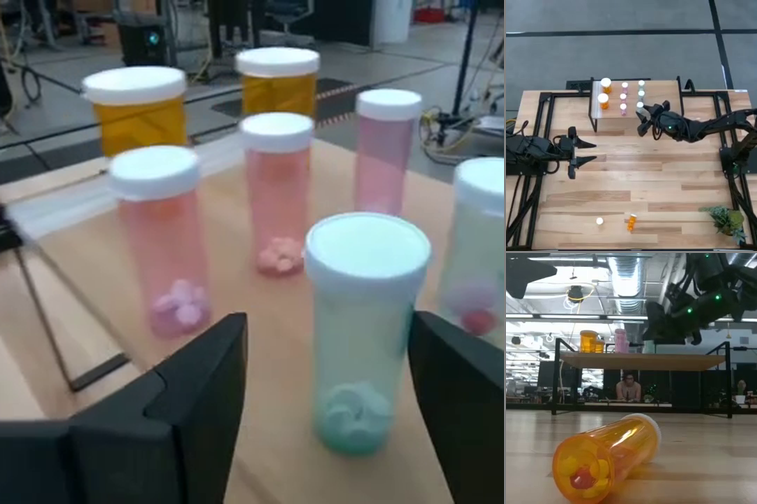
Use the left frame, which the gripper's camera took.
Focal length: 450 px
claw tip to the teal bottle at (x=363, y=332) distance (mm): 11
